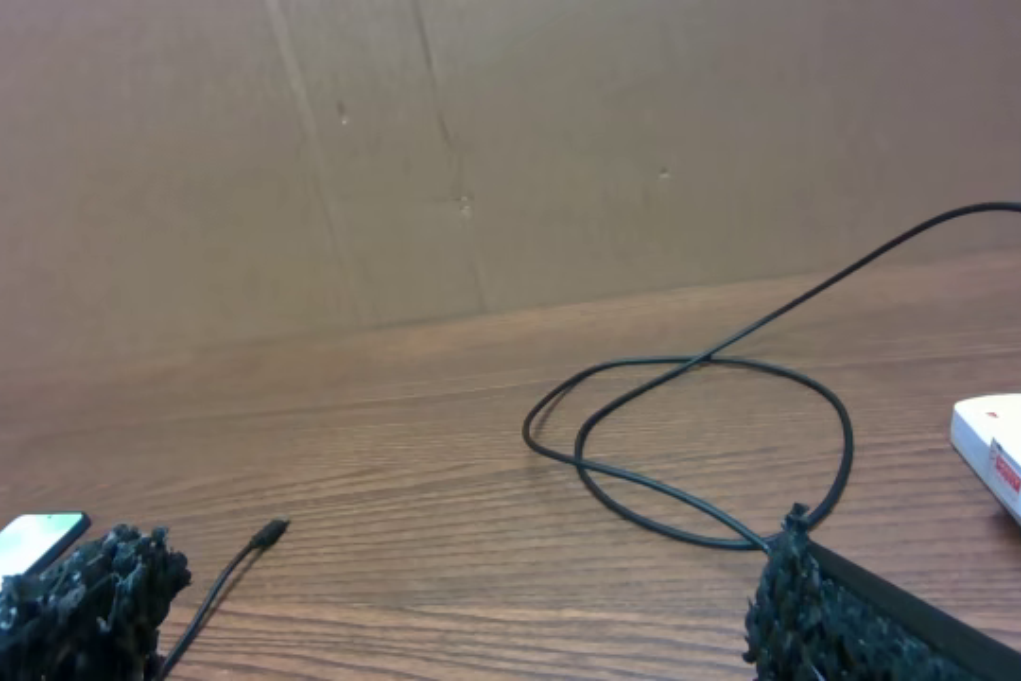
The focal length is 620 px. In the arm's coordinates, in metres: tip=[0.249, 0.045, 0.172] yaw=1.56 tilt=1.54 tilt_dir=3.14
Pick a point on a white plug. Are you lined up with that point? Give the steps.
White plug: pixel (1014, 432)
Going straight down, the gripper lands: below the picture
Gap right in the picture ≈ 0.223 m
Gap up in the picture ≈ 0.164 m
Picture right, in the arm's axes = (cos(yaw), sin(yaw)) = (cos(1.56), sin(1.56)) = (0.011, 1.000)
Picture up, in the arm's axes = (-sin(yaw), cos(yaw)) = (-1.000, 0.011)
Move = gap right * picture right + gap up * picture up = 0.223 * (0.011, 1.000) + 0.164 * (-1.000, 0.011) = (-0.162, 0.225) m
New position = tip + move = (0.249, 0.045) + (-0.162, 0.225) = (0.087, 0.270) m
Length of the move = sqrt((-0.162)^2 + 0.225^2) = 0.277 m
Lined up (within 0.02 m)? 0.277 >= 0.02, so no
